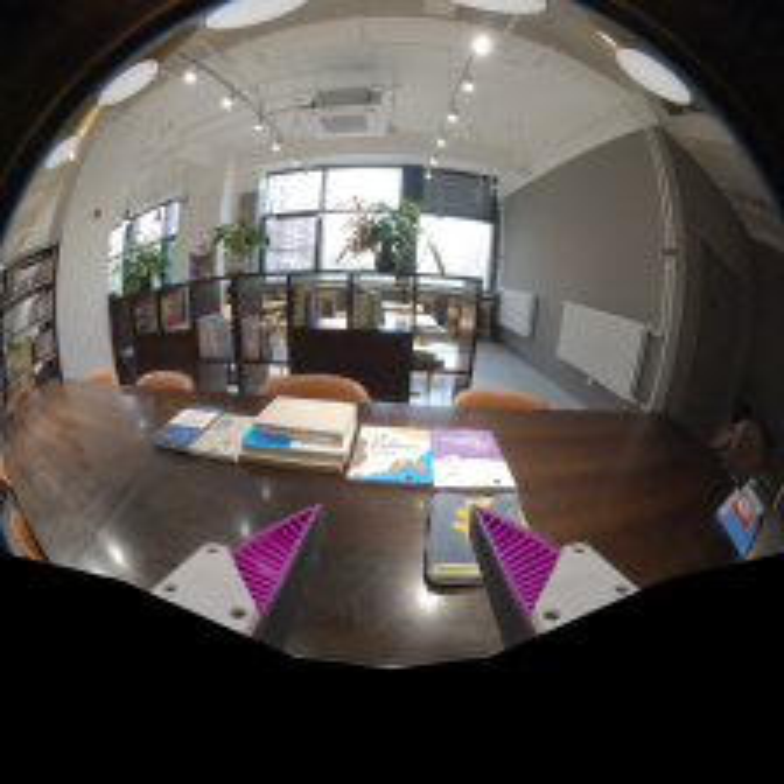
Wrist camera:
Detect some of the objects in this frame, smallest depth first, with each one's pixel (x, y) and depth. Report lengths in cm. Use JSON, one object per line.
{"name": "grey book", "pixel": [449, 558], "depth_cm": 41.3}
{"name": "blue and white book", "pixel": [292, 449], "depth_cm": 65.8}
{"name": "blue and white book", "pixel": [180, 432], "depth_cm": 70.5}
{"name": "purple and white book", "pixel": [463, 460], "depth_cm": 70.6}
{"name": "blue and white book", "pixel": [400, 456], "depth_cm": 71.2}
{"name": "orange chair", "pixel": [474, 397], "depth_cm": 109.1}
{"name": "orange chair", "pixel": [159, 379], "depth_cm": 109.4}
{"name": "orange chair", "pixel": [302, 386], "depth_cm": 110.2}
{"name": "green potted plant", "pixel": [386, 232], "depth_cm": 161.2}
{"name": "green potted plant", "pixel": [239, 239], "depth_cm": 173.5}
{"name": "white radiator", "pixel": [607, 348], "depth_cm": 238.5}
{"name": "white radiator", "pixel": [516, 309], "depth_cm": 470.3}

